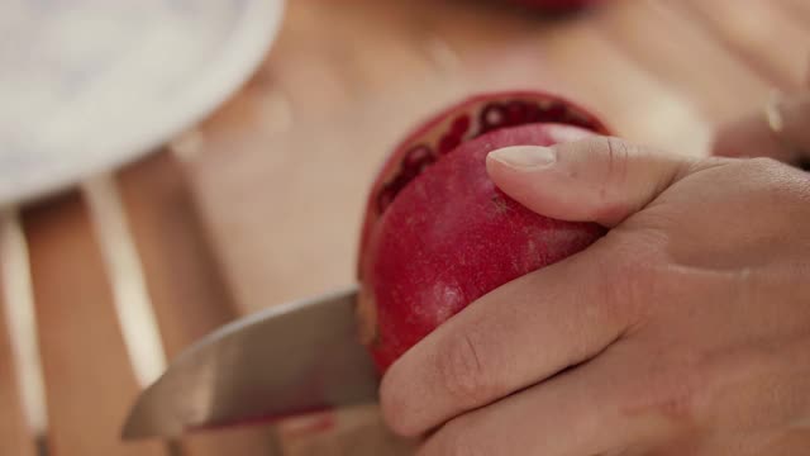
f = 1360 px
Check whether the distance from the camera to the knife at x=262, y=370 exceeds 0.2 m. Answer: Yes
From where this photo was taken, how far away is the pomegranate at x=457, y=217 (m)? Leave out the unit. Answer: 0.349
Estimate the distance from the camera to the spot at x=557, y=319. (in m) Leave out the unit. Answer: 0.330
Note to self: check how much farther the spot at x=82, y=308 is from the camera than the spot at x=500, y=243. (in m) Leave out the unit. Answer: 0.124
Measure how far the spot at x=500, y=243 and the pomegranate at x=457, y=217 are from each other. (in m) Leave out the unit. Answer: 0.014
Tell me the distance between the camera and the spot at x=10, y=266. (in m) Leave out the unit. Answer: 0.482
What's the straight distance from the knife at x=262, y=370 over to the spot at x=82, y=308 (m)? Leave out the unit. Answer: 0.102
